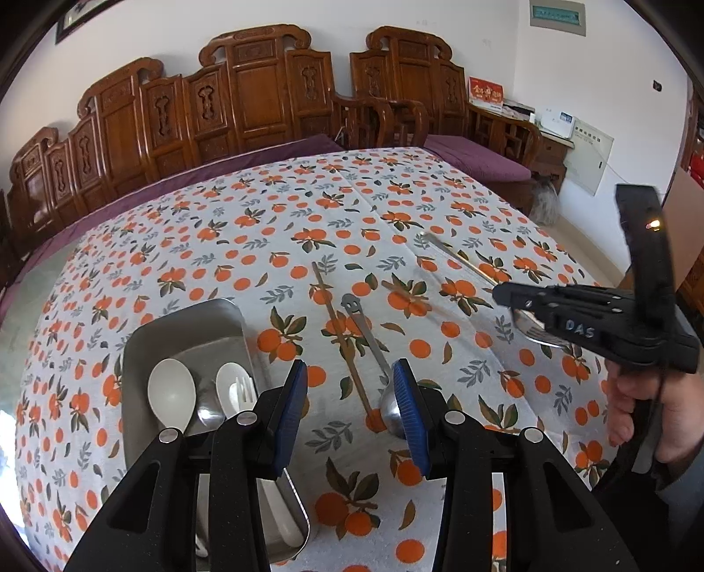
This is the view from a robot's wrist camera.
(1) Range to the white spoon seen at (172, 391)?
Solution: about 7.4 inches
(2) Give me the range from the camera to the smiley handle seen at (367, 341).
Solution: about 10.0 inches
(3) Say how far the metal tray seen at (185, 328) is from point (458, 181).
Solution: about 22.6 inches
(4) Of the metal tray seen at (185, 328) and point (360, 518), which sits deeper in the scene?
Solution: the metal tray seen at (185, 328)
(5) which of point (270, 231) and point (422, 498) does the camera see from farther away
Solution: point (270, 231)
